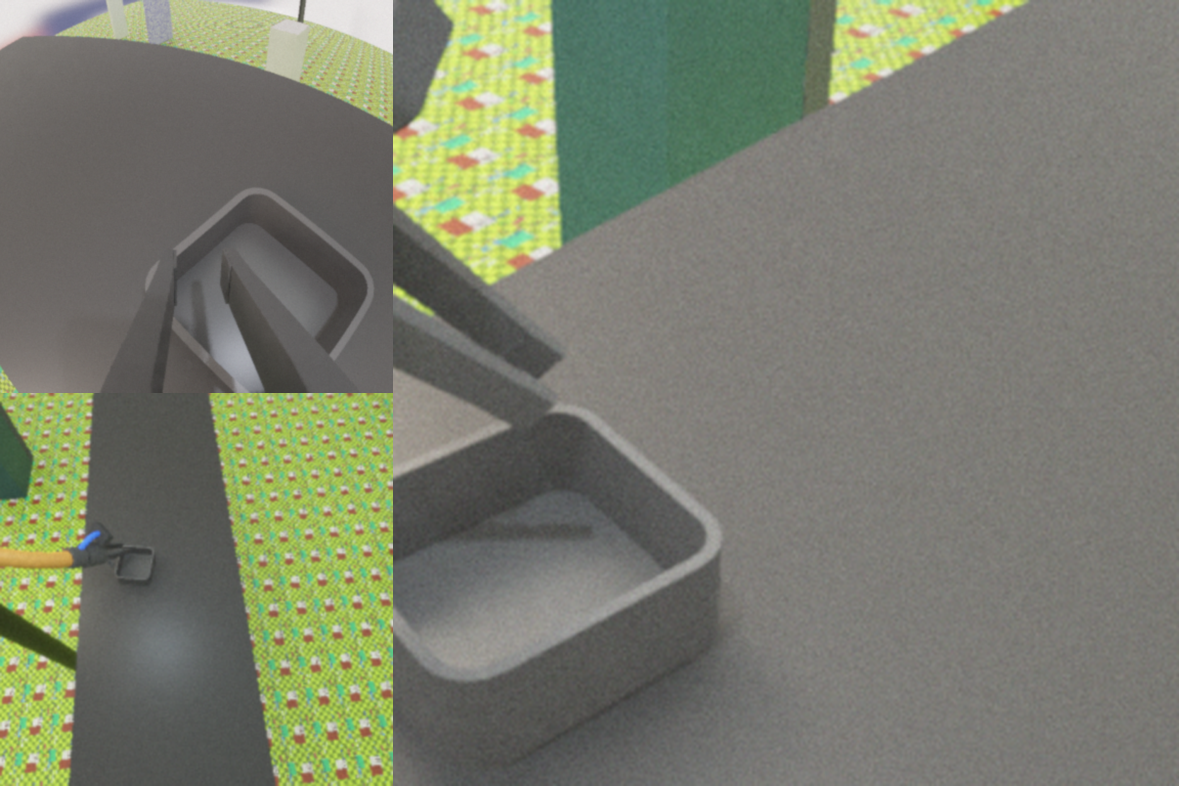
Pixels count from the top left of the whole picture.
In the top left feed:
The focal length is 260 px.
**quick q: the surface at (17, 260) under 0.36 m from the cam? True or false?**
True

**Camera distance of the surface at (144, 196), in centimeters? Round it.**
Roughly 23 cm

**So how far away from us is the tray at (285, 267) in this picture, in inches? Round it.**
Roughly 7 in

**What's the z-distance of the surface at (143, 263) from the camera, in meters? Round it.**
Roughly 0.19 m

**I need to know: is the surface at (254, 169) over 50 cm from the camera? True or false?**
False

